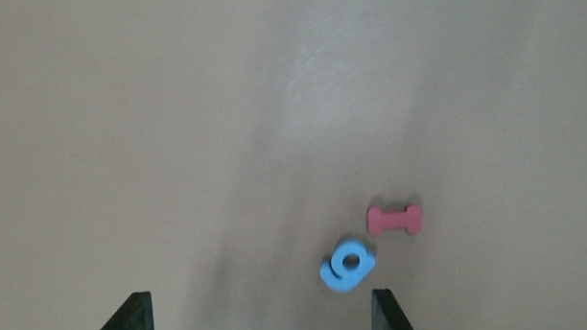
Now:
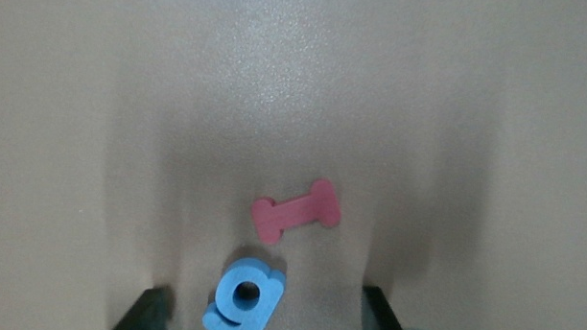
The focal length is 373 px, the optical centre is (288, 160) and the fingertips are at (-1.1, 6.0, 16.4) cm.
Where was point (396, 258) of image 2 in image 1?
[453, 262]
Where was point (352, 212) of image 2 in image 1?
[429, 228]
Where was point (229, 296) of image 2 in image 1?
[340, 260]
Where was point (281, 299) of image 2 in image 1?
[372, 270]
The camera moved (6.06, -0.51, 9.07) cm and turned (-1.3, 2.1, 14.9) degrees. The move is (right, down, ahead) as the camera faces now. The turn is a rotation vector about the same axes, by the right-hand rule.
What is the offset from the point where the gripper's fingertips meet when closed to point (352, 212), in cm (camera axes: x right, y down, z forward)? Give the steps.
Match in image 1: (429, 228)
Lens distortion: small
Without the rotation = (429, 228) rotated by (1.3, -2.1, -14.9) degrees = (425, 182)
Disparity in x = 425 − 352 = 73 px
Pixels from centre = 425 − 288 = 137 px
Depth = (focal length × move right − pixels from centre × move ahead) ÷ disparity = (373 × 6.06 − 137 × 9.07) ÷ 73 = (2260.38 − 1242.59) ÷ 73 = 1017.79 ÷ 73 = 13.9 cm
Right of the camera = (x − centre x) × depth ÷ focal length = (352 − 288) × 13.9 ÷ 373 = 2.4 cm
Down from the camera = (y − centre y) × depth ÷ focal length = (212 − 160) × 13.9 ÷ 373 = 1.9 cm
Offset = (right, down, depth) − fingertips = (2.4, 1.9, 13.9) − (-1.1, 6.0, 16.4) = (3.5, -4.1, -2.5) cm
Would the fingertips close on that exact spot? no
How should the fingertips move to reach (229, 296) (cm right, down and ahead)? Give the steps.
Match in image 1: (340, 260)
Lens distortion: small
Without the rotation = (340, 260) rotated by (1.3, -2.1, -14.9) degrees = (349, 236)
Disparity in x = 349 − 229 = 120 px
Pixels from centre = 349 − 288 = 61 px
Depth = (focal length × move right − pixels from centre × move ahead) ÷ disparity = (373 × 6.06 − 61 × 9.07) ÷ 120 = (2260.38 − 553.27) ÷ 120 = 1707.11 ÷ 120 = 14.2 cm
Right of the camera = (x − centre x) × depth ÷ focal length = (229 − 288) × 14.2 ÷ 373 = -2.2 cm
Down from the camera = (y − centre y) × depth ÷ focal length = (296 − 160) × 14.2 ÷ 373 = 5.2 cm
Offset = (right, down, depth) − fingertips = (-2.2, 5.2, 14.2) − (-1.1, 6.0, 16.4) = (-1.1, -0.8, -2.2) cm
Would the fingertips close on that exact spot? maybe
